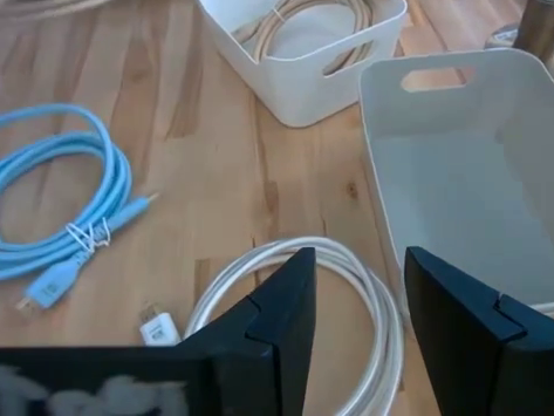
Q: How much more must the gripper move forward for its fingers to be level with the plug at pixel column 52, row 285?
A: 128 millimetres.
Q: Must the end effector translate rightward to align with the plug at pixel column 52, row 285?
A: Nope.
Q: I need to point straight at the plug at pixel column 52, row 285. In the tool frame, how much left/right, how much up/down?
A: Left 205 millimetres; down 88 millimetres.
